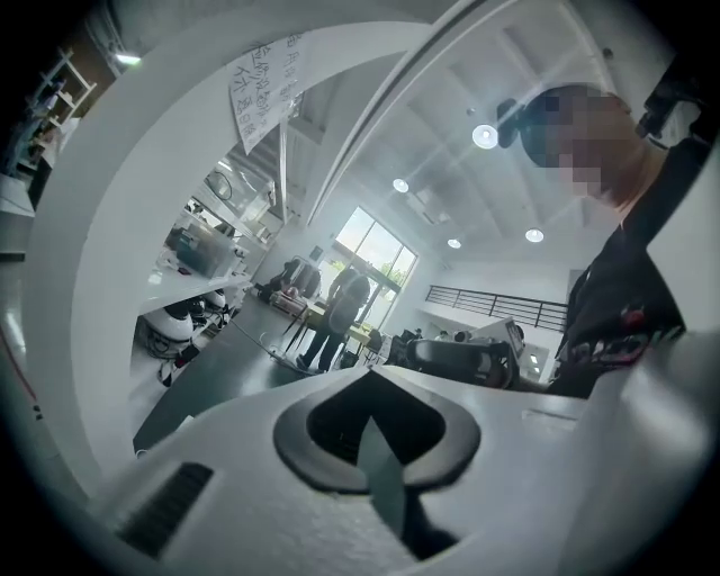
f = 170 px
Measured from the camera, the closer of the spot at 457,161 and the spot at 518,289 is the spot at 457,161.
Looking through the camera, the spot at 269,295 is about 347 cm away.
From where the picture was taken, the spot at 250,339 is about 184 cm away.
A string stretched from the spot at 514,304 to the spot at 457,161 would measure 393 cm.
